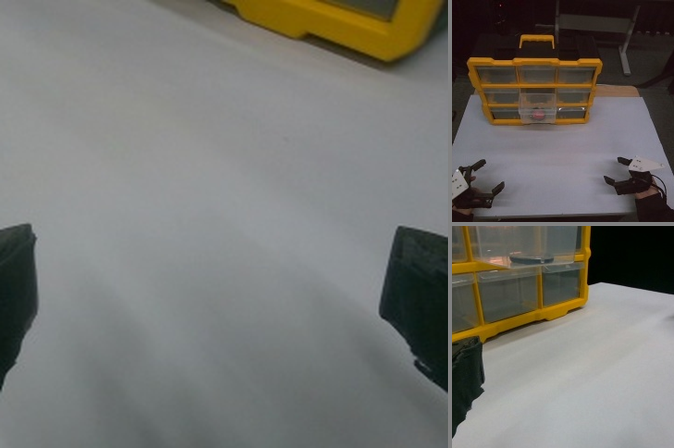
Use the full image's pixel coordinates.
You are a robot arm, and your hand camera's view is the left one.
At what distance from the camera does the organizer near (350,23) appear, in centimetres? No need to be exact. Around 27 cm.
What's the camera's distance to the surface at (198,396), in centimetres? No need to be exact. Looks like 13 cm.
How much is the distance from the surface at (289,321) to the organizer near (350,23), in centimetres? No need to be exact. approx 21 cm
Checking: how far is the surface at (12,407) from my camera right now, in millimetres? That's 125 mm.
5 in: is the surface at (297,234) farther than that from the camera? yes
